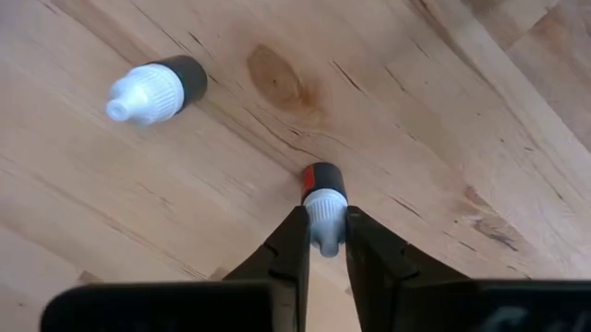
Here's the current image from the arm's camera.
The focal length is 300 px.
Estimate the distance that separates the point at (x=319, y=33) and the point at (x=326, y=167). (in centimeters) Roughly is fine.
5 centimeters

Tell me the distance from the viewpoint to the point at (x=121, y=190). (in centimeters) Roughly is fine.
14 centimeters

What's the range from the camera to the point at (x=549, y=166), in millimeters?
131 millimeters

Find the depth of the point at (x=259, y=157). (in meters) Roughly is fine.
0.13 meters

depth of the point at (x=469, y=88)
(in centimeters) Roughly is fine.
12 centimeters

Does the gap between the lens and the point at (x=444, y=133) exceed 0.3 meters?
no

